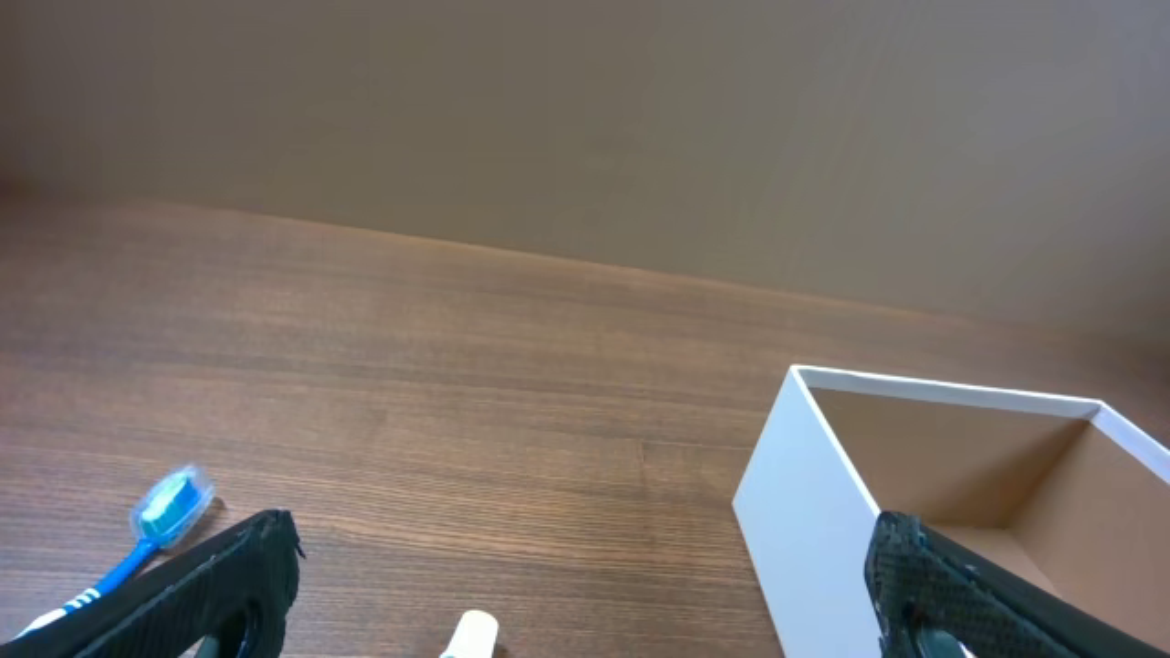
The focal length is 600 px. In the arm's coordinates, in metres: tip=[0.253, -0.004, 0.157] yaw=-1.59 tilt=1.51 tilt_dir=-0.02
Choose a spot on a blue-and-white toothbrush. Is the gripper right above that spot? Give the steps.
Blue-and-white toothbrush: pixel (169, 510)
Going straight down, the gripper lands: below the image
Error right in the image ~ -0.162 m
Error up in the image ~ 0.121 m
Image right, in the arm's axes = (cos(yaw), sin(yaw)) = (cos(-1.59), sin(-1.59)) = (-0.019, -1.000)
Image up, in the arm's axes = (-sin(yaw), cos(yaw)) = (1.000, -0.019)
Move = error right * image right + error up * image up = -0.162 * (-0.019, -1.000) + 0.121 * (1.000, -0.019) = (0.124, 0.160) m
New position = tip + move = (0.253, -0.004) + (0.124, 0.160) = (0.377, 0.156) m
Length of the move = sqrt(0.124**2 + 0.160**2) = 0.202 m
Lined up (within 0.02 m)? 0.202 >= 0.02, so no
